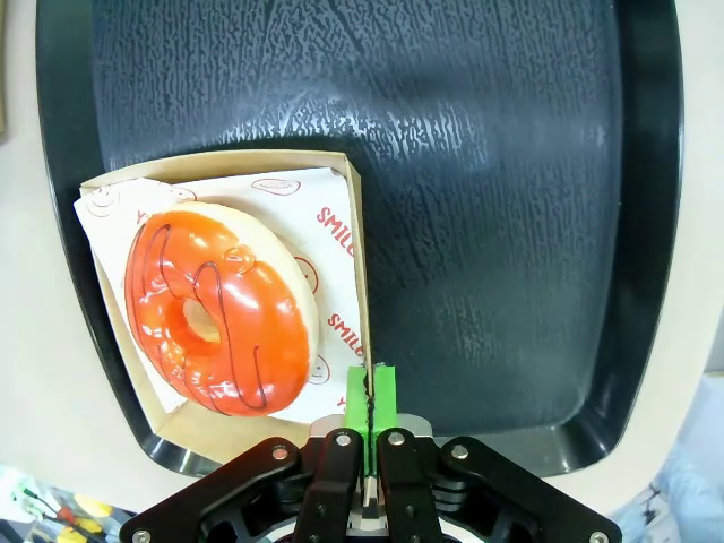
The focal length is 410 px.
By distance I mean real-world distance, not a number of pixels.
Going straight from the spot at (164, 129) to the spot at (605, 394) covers 10 in.
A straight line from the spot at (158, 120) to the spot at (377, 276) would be 5 in long.
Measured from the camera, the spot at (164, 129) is 6 in away.
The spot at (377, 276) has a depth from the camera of 7 in.
